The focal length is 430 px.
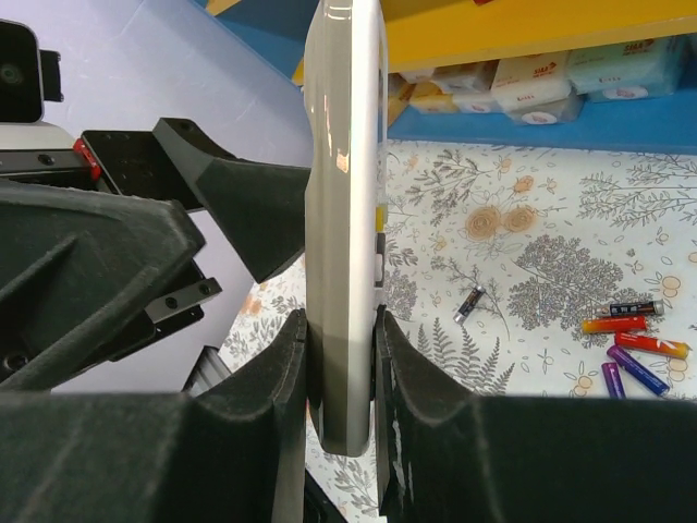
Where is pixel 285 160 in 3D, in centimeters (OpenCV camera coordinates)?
(-11.0, -18.4, 74.8)

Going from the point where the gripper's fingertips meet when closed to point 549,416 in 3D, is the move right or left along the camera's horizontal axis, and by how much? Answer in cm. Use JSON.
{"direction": "right", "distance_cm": 1.7}

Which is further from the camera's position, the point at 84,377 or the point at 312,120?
the point at 84,377

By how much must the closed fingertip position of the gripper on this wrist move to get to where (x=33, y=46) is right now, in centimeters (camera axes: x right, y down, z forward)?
(-14.0, -11.7, 4.0)

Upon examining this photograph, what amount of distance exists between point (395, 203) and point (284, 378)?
48.6 cm

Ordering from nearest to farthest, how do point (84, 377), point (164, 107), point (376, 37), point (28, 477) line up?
point (28, 477) → point (376, 37) → point (164, 107) → point (84, 377)

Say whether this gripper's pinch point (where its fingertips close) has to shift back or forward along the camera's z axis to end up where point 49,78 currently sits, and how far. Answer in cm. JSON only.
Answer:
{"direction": "forward", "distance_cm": 5.1}

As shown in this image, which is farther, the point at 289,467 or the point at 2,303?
the point at 2,303

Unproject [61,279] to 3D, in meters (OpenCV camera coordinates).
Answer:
(-0.077, 0.004, 0.114)

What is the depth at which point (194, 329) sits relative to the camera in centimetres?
73.8

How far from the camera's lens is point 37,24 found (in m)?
0.516

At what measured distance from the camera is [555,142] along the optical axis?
0.413 m

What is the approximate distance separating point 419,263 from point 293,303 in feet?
0.741

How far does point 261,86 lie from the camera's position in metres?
0.689

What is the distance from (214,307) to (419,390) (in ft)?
2.321

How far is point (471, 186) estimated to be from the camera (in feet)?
1.570

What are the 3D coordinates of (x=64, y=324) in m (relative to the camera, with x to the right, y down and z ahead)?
(-0.079, 0.016, 0.118)

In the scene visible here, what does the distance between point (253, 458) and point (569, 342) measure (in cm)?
35.1

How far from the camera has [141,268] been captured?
0.335ft

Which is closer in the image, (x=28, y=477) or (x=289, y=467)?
(x=28, y=477)

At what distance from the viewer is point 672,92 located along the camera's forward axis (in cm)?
34.7

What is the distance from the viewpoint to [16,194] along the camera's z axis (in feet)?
0.359

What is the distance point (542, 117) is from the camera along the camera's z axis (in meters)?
0.411

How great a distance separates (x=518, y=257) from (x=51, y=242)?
1.242 feet

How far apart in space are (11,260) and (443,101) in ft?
1.586

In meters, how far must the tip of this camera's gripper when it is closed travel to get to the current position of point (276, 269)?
0.071

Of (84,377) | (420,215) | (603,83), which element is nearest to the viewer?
(603,83)
